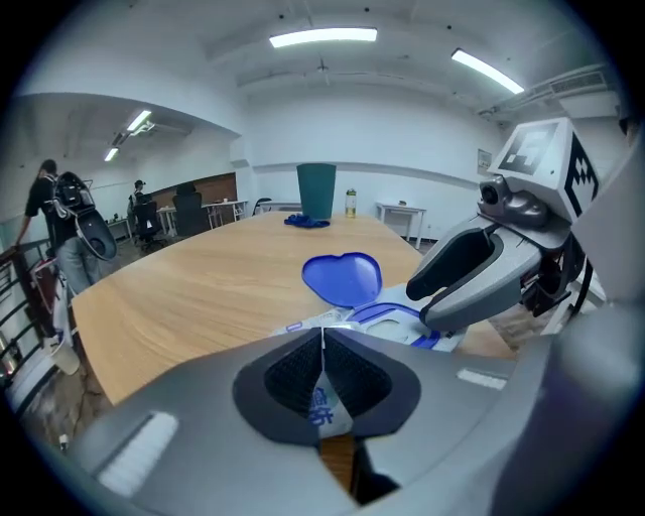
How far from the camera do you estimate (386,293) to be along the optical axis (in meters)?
0.172

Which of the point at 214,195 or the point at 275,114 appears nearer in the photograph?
the point at 275,114

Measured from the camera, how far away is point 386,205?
2408 mm

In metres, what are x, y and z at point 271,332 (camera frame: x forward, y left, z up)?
(0.153, 0.055, -0.088)

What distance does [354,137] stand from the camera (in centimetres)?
234.9

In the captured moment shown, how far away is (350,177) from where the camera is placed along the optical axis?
2.703m

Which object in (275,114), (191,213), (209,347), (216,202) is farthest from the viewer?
(216,202)

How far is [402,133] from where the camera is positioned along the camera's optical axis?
2.174 m

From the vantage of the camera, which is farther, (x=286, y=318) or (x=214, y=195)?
(x=214, y=195)

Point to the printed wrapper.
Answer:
(326, 409)

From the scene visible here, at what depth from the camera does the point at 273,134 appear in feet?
8.128

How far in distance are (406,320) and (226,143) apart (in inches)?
163.45

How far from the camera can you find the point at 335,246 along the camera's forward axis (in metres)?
0.418

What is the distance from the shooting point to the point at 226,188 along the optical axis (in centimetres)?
307.6

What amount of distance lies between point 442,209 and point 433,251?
141.10 inches

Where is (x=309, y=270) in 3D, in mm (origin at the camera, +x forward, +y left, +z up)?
(175, 13, -21)

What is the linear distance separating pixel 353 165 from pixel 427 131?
1662mm

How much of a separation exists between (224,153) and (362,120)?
297.9 centimetres
